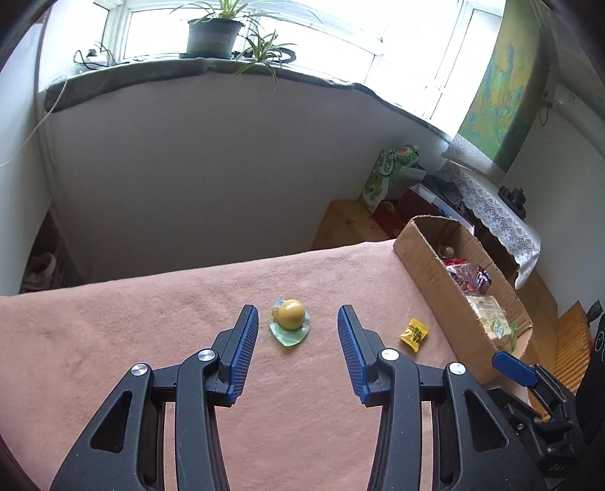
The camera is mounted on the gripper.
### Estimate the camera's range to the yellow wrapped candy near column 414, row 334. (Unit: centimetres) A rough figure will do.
approx. 23cm

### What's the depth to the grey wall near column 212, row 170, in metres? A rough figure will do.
approx. 0.57m

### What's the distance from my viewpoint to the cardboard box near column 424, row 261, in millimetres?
approx. 279mm

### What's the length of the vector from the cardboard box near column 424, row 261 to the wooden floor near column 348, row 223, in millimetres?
approx. 553mm

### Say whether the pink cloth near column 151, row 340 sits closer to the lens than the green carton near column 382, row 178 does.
yep

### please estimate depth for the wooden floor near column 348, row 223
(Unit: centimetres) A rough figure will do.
approx. 82cm

